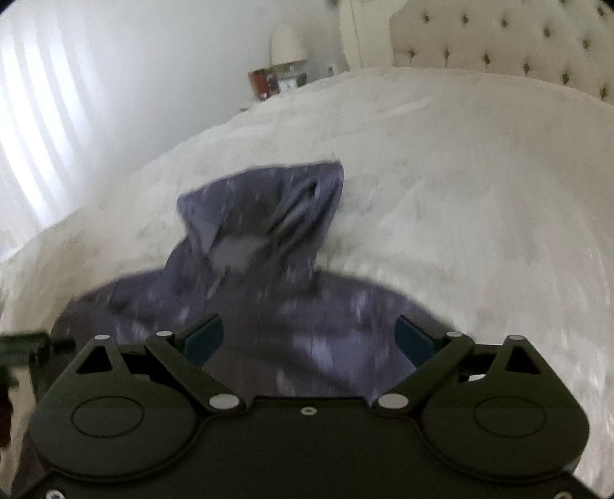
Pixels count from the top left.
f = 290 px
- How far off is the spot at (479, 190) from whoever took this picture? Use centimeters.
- 33.1 cm
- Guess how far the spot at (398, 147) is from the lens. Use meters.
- 0.454 m
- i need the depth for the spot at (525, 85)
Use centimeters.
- 51.6 cm
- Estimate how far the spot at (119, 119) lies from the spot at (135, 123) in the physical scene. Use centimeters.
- 8.7 cm
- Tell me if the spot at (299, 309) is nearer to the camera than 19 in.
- yes
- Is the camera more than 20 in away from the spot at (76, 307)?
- no
